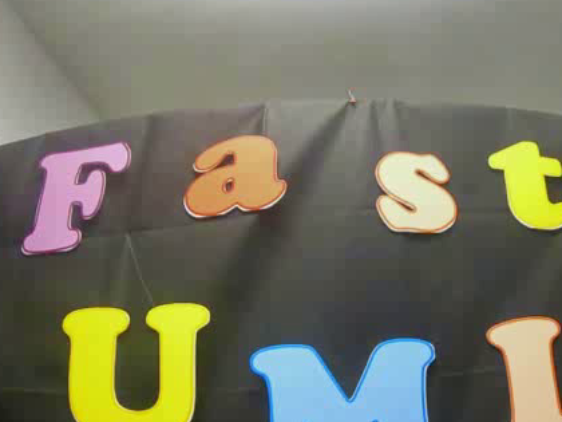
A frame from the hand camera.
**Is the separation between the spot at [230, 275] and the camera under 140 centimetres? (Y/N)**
Y

